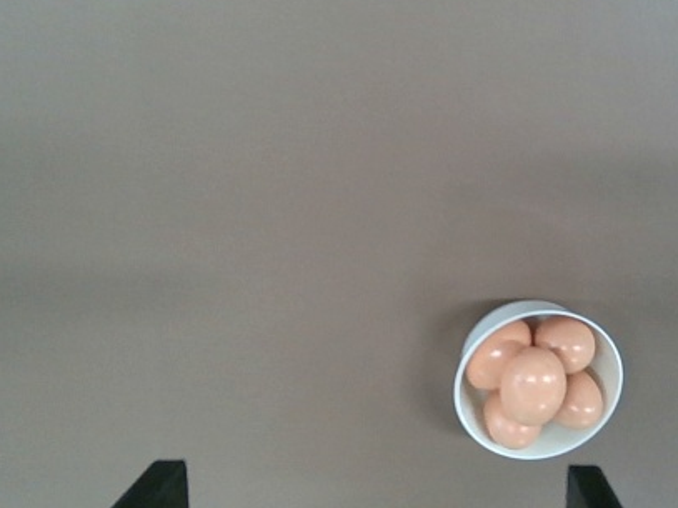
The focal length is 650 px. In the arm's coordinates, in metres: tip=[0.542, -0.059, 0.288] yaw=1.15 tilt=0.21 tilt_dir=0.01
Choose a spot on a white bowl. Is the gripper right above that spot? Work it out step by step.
White bowl: at (557, 440)
Spot straight below the gripper: (368, 203)
Gap right in the picture ≈ 0.131 m
Gap up in the picture ≈ -0.173 m
Picture right, in the arm's axes = (cos(yaw), sin(yaw)) = (cos(1.15), sin(1.15)) = (0.408, 0.913)
Picture up, in the arm's axes = (-sin(yaw), cos(yaw)) = (-0.913, 0.408)
Move = gap right × picture right + gap up × picture up = 0.131 × (0.408, 0.913) + (-0.173) × (-0.913, 0.408) = (0.211, 0.049) m
Target = tip + move = (0.542, -0.059) + (0.211, 0.049) = (0.753, -0.010) m
Distance to move = √(0.211² + 0.049²) = 0.217 m
Lined up (within 0.02 m)? 0.217 ≥ 0.02, so no
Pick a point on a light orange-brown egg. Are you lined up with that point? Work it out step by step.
Light orange-brown egg: at (567, 337)
Spot straight below the gripper: (368, 203)
Gap right in the picture ≈ 0.133 m
Gap up in the picture ≈ -0.089 m
Picture right, in the arm's axes = (cos(yaw), sin(yaw)) = (cos(1.15), sin(1.15)) = (0.408, 0.913)
Picture up, in the arm's axes = (-sin(yaw), cos(yaw)) = (-0.913, 0.408)
Move = gap right × picture right + gap up × picture up = 0.133 × (0.408, 0.913) + (-0.089) × (-0.913, 0.408) = (0.136, 0.085) m
Target = tip + move = (0.542, -0.059) + (0.136, 0.085) = (0.678, 0.026) m
Distance to move = √(0.136² + 0.085²) = 0.160 m
Lined up (within 0.02 m)? 0.160 ≥ 0.02, so no
